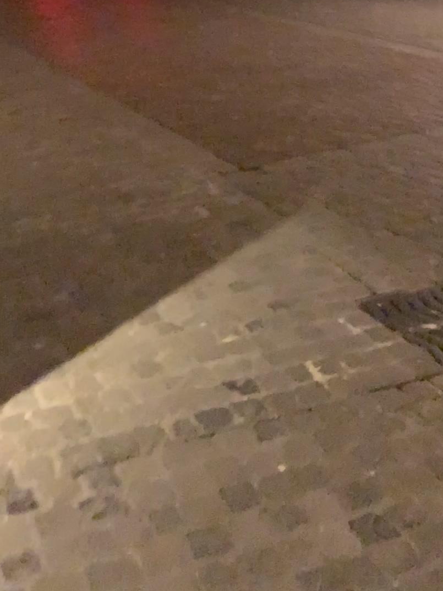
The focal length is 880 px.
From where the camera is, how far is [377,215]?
375 cm

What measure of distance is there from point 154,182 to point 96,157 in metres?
0.51

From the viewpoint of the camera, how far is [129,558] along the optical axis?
1.91 m

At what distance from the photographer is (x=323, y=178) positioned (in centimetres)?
419

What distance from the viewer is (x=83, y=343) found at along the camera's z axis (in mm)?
2779

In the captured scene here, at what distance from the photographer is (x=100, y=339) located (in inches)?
110

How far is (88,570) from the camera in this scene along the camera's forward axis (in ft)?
6.17

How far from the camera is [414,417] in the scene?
2404 millimetres

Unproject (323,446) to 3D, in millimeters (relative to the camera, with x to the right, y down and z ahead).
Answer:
(258, 379, 2281)

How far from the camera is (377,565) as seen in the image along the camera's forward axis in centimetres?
189

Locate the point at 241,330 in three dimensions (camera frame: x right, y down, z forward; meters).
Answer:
(0.06, 0.11, 2.86)

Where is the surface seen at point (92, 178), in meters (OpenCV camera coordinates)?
(-0.63, -0.57, 4.26)

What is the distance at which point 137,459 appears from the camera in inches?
87.9
